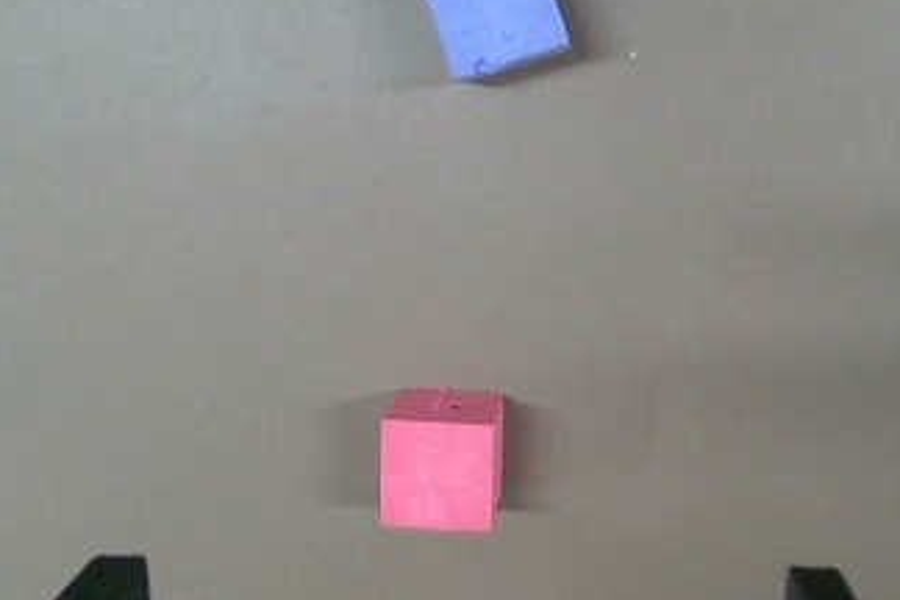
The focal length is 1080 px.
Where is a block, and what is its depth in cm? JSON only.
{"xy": [437, 431], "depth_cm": 56.2}
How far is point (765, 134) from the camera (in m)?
0.60
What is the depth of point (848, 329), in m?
0.60
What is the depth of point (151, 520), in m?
0.64
